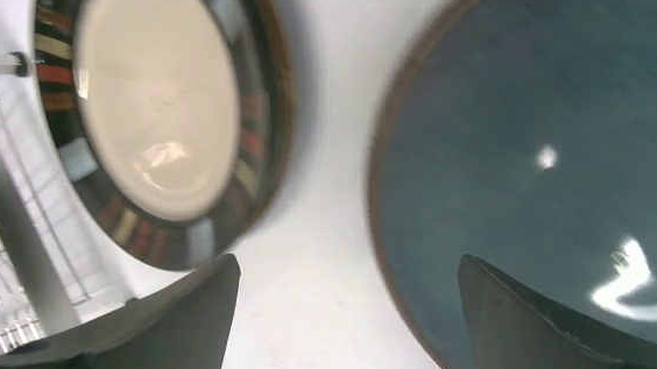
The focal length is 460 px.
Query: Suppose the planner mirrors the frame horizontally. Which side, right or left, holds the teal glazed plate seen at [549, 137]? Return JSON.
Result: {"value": "left"}
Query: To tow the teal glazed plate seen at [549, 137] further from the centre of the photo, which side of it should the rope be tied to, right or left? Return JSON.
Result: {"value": "right"}
